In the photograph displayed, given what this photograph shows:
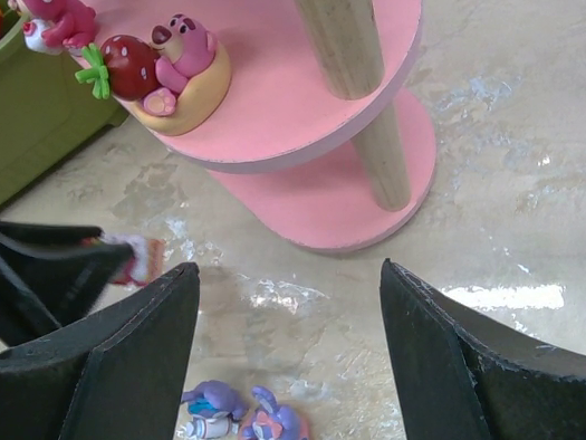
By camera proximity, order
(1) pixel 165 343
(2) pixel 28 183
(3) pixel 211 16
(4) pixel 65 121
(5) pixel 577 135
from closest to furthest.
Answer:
(1) pixel 165 343 < (3) pixel 211 16 < (5) pixel 577 135 < (4) pixel 65 121 < (2) pixel 28 183

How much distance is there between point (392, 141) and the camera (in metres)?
0.265

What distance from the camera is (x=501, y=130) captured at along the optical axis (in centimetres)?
38.5

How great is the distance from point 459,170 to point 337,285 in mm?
147

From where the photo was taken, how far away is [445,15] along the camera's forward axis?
44.1 centimetres

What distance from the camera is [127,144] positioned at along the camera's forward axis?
52.2 cm

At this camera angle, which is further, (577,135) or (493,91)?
(493,91)

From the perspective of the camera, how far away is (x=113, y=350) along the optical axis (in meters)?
0.079

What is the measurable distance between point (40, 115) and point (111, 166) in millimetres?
92

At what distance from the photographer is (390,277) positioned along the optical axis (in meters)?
0.134

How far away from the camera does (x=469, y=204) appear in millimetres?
373

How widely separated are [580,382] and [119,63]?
0.212m

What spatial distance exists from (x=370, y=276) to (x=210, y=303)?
154mm

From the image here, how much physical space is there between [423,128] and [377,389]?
0.219m

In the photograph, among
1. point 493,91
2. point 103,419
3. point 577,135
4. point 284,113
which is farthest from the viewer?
point 493,91

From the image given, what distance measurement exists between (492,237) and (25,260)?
336 millimetres

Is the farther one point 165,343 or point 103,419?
point 165,343

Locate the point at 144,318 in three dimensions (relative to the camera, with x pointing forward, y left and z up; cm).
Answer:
(9.5, 3.2, -2.1)

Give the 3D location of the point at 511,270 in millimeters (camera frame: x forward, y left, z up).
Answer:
(345, -173, -40)

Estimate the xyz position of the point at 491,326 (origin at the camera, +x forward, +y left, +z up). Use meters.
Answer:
(0.090, -0.041, -0.022)

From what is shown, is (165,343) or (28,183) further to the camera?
(28,183)

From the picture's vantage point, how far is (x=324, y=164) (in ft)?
1.301

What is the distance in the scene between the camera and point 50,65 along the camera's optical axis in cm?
42.0
